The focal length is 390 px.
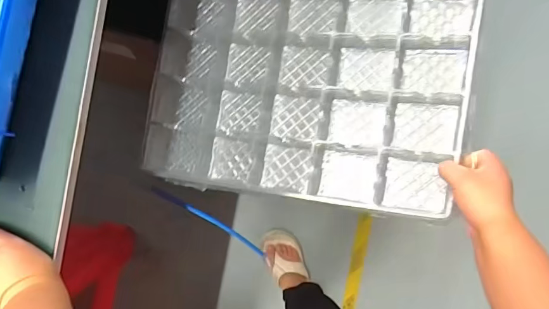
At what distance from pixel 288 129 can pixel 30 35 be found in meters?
0.31

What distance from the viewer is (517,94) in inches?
75.87

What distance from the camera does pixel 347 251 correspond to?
3.932 feet

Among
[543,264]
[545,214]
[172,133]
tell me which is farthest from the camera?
[545,214]

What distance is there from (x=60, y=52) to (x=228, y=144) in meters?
0.25

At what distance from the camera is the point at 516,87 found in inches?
74.94

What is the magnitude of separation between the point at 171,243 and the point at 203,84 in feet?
2.29

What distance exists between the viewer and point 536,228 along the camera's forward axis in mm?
1961

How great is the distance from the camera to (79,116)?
42.7 cm

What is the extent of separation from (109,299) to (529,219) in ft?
6.80

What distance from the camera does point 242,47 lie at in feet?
2.05

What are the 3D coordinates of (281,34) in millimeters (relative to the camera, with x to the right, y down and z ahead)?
(12, -174, 584)

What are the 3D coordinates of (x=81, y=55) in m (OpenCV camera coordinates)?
(-0.194, -0.099, 0.425)

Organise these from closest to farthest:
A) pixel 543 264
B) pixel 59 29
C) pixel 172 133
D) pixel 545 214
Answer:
pixel 543 264 < pixel 59 29 < pixel 172 133 < pixel 545 214

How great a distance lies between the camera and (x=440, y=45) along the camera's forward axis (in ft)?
1.60

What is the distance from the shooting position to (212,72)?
62.3 centimetres

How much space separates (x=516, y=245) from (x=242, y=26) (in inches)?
19.16

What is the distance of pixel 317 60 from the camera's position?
567 millimetres

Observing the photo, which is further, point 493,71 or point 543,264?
point 493,71

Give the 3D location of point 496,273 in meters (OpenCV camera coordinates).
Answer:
(0.219, 0.116, 0.355)

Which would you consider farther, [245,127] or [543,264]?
[245,127]

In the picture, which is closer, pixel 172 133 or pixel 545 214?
pixel 172 133

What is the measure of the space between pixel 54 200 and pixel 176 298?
838 millimetres
